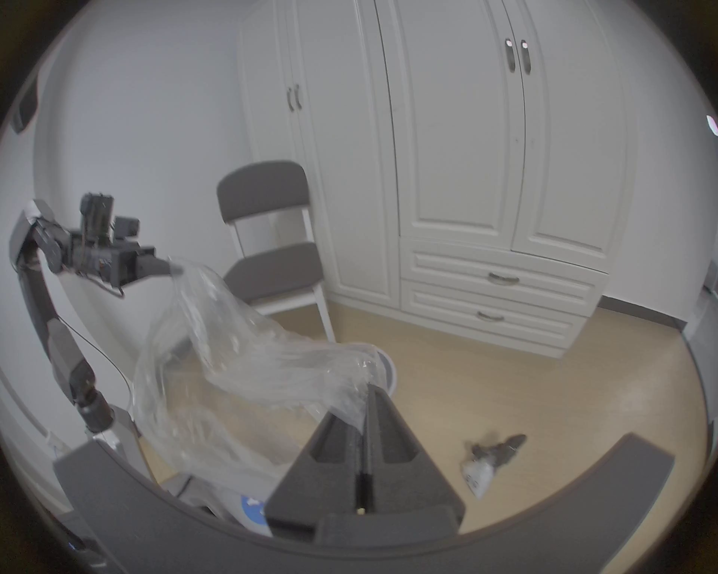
Operator: Find the real distance, not the image one, between the spot at (411,173) and the spot at (209,173). I need it in cm. Leave out the unit.
Robot: 108.0
Operator: For this image, determine the depth of the spot at (429,285). I need it in cm. Leave out the unit.
Robot: 77.0
Operator: Less than 100cm between the lens and the spot at (506,198)?
Robot: Yes.
Operator: Is the spot at (279,287) at a shallower depth than the spot at (522,360)?
Robot: Yes.
